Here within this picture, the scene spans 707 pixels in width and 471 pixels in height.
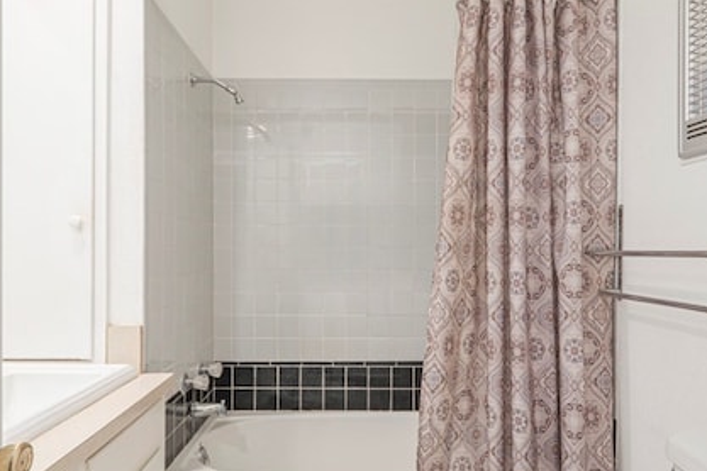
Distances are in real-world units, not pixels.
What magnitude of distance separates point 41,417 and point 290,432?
62.8 inches

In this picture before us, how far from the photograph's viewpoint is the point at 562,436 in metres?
1.69

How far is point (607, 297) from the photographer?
5.82 feet

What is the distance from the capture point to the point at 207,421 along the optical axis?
2.48 metres

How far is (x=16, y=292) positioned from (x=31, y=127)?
19.7 inches

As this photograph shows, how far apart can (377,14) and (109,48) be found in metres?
1.41

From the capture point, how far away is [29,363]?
5.83 ft

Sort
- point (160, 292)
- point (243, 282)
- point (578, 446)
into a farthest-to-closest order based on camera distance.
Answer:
point (243, 282) > point (160, 292) > point (578, 446)

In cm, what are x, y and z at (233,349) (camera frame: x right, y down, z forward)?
(-57, 54, 278)

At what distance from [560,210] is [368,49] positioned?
1.47m

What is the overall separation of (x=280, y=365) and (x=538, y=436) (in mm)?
1370

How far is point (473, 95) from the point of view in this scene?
1785 millimetres

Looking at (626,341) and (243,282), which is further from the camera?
(243,282)

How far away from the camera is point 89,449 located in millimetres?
1177

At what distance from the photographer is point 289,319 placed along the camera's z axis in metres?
2.80

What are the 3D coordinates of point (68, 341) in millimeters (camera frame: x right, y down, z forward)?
(-881, 329, 1820)

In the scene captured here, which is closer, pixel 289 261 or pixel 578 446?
pixel 578 446

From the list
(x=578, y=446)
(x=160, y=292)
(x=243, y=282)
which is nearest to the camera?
(x=578, y=446)

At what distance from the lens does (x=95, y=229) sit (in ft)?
6.07

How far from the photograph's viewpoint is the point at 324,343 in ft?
9.19

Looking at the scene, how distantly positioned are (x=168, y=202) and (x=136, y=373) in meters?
0.63

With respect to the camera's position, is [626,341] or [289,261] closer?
[626,341]

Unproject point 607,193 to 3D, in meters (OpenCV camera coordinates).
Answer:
(0.76, -0.12, 1.79)
